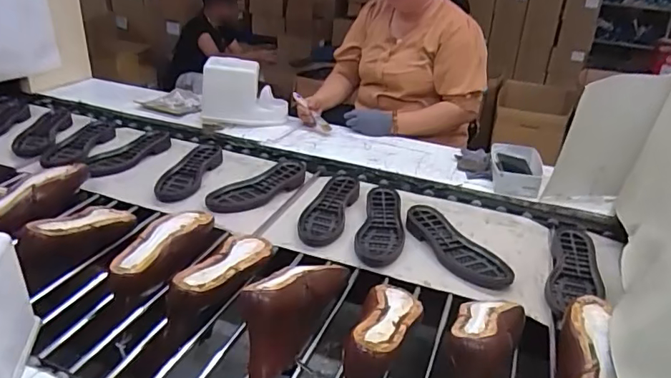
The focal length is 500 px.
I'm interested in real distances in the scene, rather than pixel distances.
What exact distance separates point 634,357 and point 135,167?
1145mm

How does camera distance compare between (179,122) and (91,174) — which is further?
(179,122)

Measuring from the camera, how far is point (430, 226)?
1.058 metres

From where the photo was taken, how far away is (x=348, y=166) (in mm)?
1337

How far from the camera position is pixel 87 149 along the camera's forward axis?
1370mm

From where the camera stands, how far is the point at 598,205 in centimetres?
117.5

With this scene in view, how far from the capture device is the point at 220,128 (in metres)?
1.496

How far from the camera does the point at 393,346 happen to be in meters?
0.661

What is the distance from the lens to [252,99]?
1507mm

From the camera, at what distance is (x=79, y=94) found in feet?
5.704

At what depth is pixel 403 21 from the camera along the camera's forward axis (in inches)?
64.78

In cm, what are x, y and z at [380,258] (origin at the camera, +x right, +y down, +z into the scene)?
(8.7, 13.3, 96.5)

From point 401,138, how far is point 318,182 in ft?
1.152

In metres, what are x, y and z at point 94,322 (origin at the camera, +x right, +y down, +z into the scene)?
(-0.395, 0.219, 0.825)

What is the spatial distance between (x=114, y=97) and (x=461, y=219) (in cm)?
126.4

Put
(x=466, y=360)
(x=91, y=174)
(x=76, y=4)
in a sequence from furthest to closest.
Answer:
1. (x=76, y=4)
2. (x=91, y=174)
3. (x=466, y=360)

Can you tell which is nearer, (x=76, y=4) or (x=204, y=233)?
(x=204, y=233)

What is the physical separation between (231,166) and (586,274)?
87.8cm

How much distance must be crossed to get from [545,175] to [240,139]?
0.825m

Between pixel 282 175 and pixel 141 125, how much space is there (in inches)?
23.62

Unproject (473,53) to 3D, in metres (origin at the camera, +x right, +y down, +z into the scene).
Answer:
(0.391, -0.385, 1.427)

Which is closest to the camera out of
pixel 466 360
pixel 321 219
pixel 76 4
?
pixel 466 360

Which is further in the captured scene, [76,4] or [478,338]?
[76,4]
